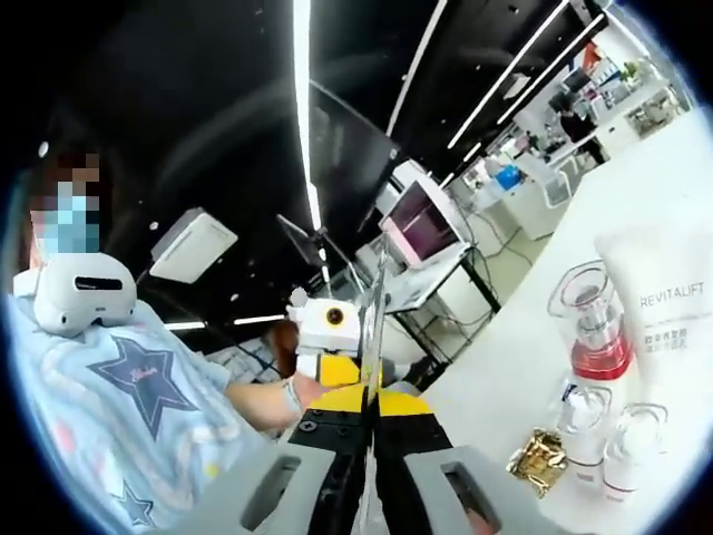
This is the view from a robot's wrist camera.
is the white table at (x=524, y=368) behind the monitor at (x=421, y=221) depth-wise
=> Nope.
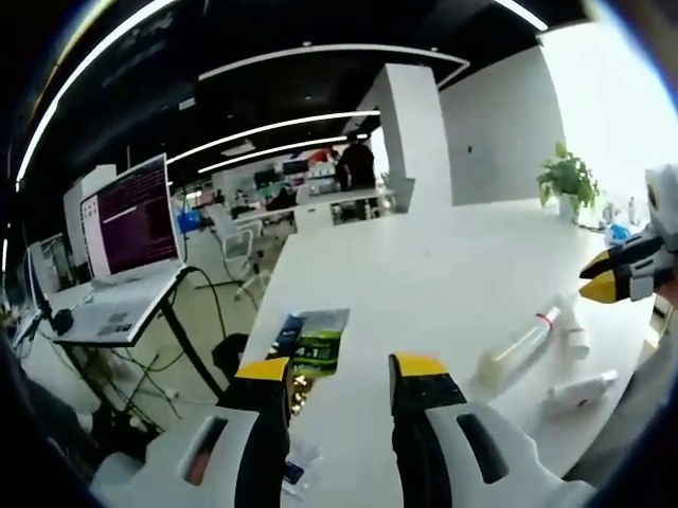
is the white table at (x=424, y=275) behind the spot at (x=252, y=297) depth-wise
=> Nope.
